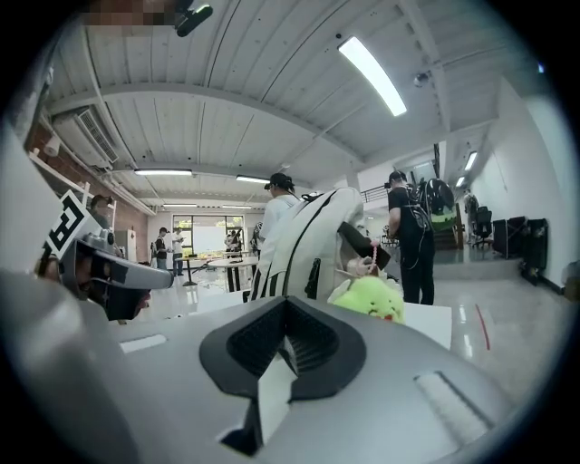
**Question:** How far off is the spot at column 407, row 153 from whoever took this picture?
**Answer:** roughly 2.12 metres

**Question:** What's the depth of the spot at column 183, row 150 in this frame?
**Answer:** roughly 2.05 metres

**Question:** Depth to the spot at column 319, row 279, please.
**Answer:** roughly 0.20 metres

**Question:** Guess how far the spot at column 331, row 140 is from the lens.
**Answer:** roughly 2.20 metres

**Question:** Looking at this photo, what's the depth of the spot at column 352, row 144?
**Answer:** roughly 2.49 metres

